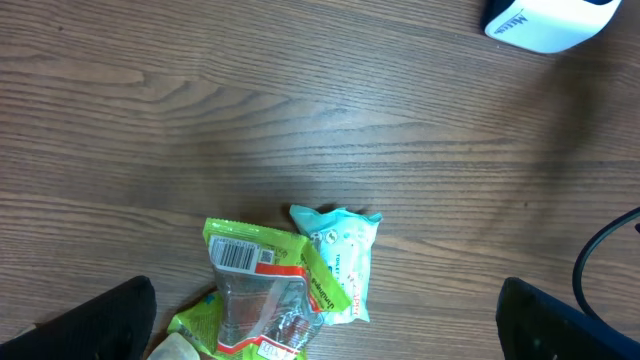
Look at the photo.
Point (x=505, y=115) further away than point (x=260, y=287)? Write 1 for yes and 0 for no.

1

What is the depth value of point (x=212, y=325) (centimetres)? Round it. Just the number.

29

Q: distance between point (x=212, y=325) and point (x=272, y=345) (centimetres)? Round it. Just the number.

6

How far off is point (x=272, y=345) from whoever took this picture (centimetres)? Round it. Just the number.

28

